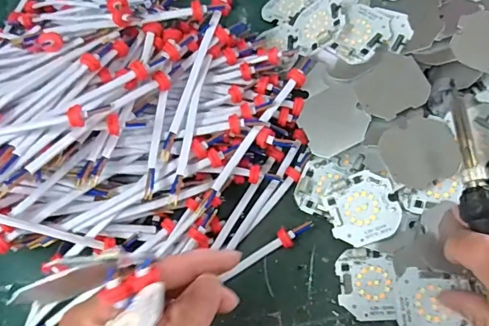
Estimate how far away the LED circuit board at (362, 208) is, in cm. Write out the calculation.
Endpoints: (331, 231), (401, 207)
Physical size: about 5.0 cm
Size in the image = sqrt((401 - 331)^2 + (231 - 207)^2) = 74 px
Focal length: about 470 px
Depth = focal length * physical size / size in the image = 470 * 5.0 / 74 = 31.8 cm
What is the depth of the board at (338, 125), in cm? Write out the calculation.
Endpoints: (308, 146), (369, 115)
Physical size: about 4.9 cm
Size in the image = sqrt((369 - 308)^2 + (146 - 115)^2) = 68 px
Depth = focal length * physical size / size in the image = 470 * 4.9 / 68 = 33.9 cm
